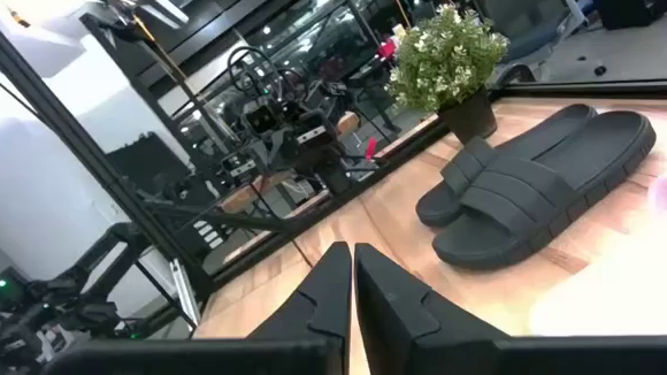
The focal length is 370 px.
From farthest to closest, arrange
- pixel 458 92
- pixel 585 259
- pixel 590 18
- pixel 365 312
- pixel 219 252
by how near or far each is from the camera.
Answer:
pixel 590 18 > pixel 219 252 > pixel 458 92 > pixel 585 259 > pixel 365 312

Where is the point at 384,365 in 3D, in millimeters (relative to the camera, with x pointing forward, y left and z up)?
(77, -11, -37)

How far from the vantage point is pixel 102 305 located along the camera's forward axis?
793 millimetres

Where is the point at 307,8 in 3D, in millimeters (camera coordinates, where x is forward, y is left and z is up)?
(4284, 298, 2036)

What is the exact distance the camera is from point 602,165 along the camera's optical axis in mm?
354

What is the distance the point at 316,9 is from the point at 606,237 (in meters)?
4.496

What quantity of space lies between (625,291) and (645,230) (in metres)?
0.086

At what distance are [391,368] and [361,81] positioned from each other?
465.6cm

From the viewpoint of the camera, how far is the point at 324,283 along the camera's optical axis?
77 millimetres

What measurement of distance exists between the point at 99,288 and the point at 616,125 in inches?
37.79

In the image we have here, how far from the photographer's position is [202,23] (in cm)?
430.2

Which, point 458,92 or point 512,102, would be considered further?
point 512,102

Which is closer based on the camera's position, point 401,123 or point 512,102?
point 512,102

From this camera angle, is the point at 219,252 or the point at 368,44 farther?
the point at 368,44

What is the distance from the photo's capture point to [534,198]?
34.4cm

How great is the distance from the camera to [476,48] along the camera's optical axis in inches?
21.52

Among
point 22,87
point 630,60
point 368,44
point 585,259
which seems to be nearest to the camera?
point 585,259

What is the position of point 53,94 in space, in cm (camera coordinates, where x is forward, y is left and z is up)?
(66.1, 50.6, 16.7)

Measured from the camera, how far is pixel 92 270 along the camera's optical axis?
2.717ft

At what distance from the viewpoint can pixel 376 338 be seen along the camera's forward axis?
0.083 meters

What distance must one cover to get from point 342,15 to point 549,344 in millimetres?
4701

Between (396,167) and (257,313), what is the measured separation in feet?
1.292

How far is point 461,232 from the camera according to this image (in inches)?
15.94
